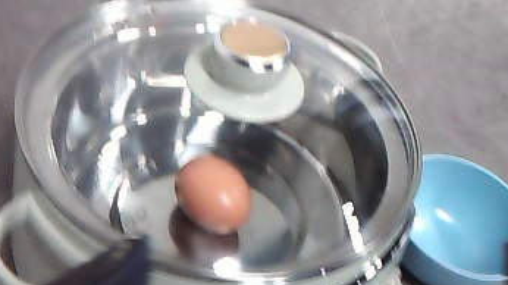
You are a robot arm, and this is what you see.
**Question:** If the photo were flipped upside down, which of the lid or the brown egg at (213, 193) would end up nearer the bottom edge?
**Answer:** the lid

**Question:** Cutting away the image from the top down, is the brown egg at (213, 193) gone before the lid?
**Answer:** no

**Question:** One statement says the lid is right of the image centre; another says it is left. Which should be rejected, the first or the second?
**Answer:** the first

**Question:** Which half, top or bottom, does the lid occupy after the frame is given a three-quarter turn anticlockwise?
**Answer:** top

